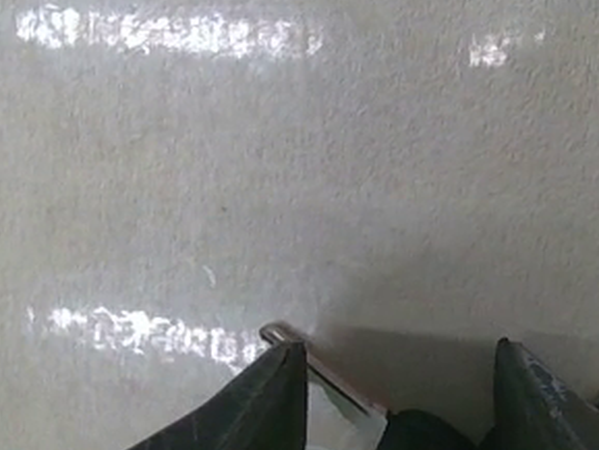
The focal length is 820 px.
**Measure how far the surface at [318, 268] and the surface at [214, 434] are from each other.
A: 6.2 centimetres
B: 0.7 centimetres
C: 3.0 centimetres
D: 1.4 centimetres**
A: 6.2 centimetres

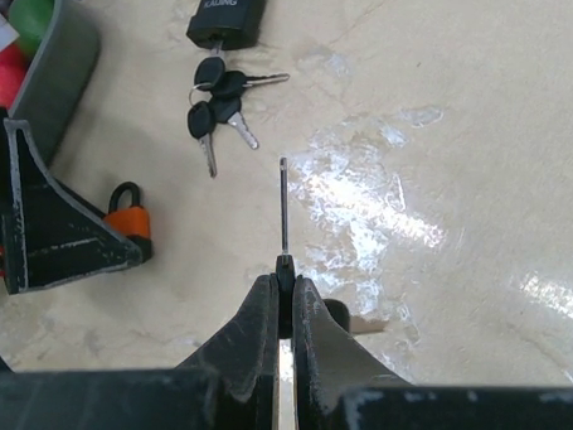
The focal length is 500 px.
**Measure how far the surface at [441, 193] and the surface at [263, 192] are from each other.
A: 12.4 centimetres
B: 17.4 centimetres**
A: 12.4 centimetres

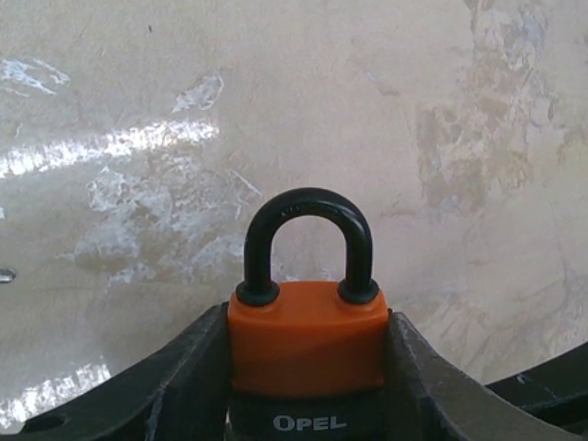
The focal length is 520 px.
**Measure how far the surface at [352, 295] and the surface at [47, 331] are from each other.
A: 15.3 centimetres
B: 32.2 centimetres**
A: 15.3 centimetres

